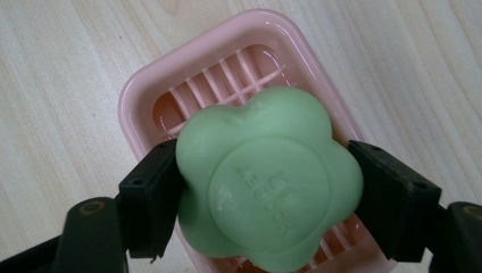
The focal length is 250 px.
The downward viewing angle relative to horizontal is 88°.
